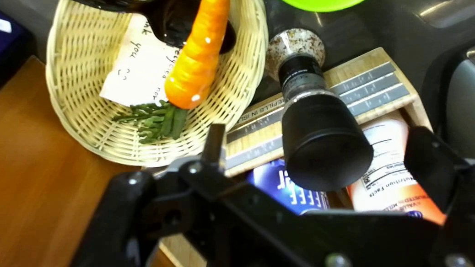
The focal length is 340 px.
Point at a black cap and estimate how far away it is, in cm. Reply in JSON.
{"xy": [323, 143], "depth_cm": 21.2}
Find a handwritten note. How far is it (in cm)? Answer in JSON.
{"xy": [132, 71], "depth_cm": 32.3}
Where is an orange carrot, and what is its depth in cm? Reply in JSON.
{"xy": [198, 52], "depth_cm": 26.5}
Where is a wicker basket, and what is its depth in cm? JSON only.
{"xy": [76, 107], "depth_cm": 31.3}
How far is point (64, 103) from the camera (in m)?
0.298
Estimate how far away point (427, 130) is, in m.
0.148
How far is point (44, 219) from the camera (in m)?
0.257
